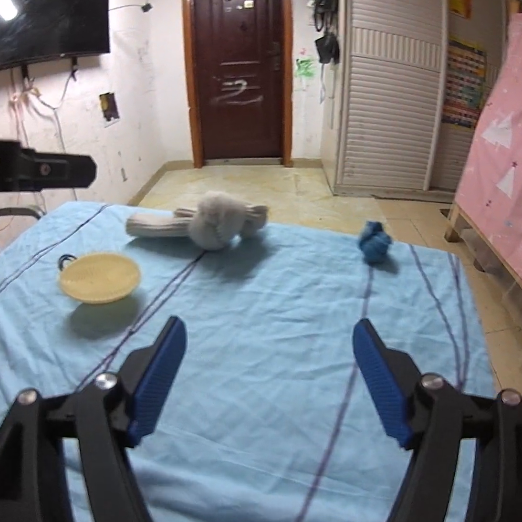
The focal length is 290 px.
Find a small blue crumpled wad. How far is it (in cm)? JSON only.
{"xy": [375, 241], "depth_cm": 27.0}
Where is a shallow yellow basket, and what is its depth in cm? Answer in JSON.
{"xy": [100, 277], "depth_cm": 22.7}
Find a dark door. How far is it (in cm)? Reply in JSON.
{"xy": [240, 61], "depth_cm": 212.1}
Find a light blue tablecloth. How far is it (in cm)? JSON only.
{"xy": [264, 357], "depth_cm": 19.7}
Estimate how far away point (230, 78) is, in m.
2.196
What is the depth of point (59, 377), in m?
0.166
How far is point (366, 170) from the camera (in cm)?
197.0
